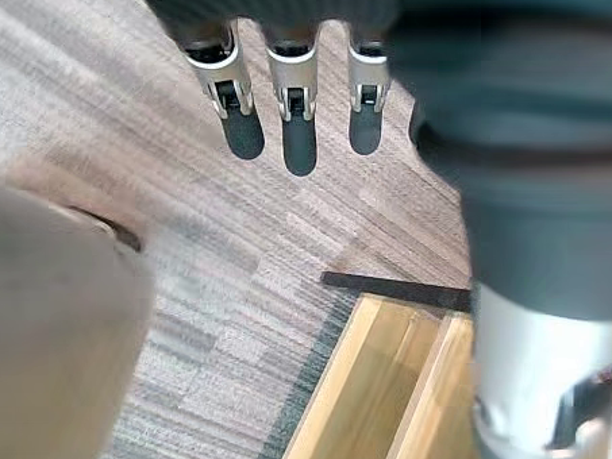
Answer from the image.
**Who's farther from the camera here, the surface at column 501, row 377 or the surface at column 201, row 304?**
the surface at column 201, row 304

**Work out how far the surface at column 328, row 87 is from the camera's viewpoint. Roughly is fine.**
659 mm

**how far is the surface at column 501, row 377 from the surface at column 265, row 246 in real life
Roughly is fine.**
547 mm

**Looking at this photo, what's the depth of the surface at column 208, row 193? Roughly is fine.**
576 mm

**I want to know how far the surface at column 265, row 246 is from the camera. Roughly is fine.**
613 mm

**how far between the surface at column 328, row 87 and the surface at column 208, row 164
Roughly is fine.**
238 mm

